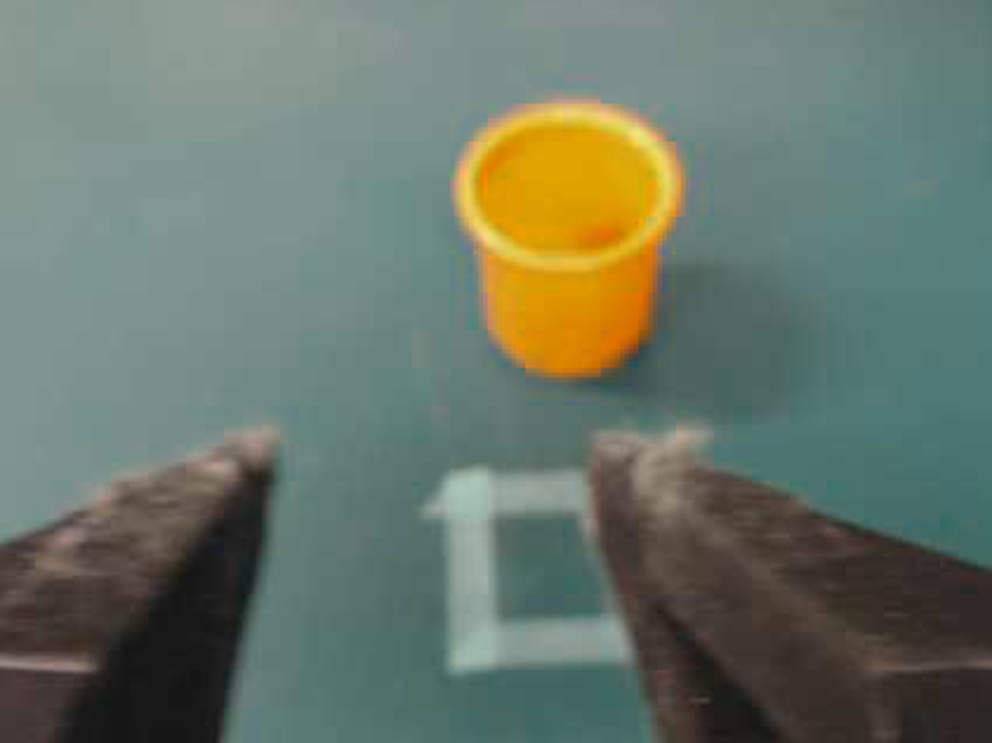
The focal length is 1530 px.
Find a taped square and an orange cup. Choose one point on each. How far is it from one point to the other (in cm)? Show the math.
Taped square: at (517, 567), depth ≈ 40.8 cm
Orange cup: at (564, 237), depth ≈ 44.7 cm
Difference across the image ≈ 9.4 cm
Depth difference = 44.7 - 40.8 = 3.9 cm
Straight-line distance = √(difference across the image² + depth difference²) = √(9.4² + 3.9²) = 10.2 cm
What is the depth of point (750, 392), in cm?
43.2
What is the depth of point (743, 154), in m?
0.481
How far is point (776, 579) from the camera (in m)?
0.117
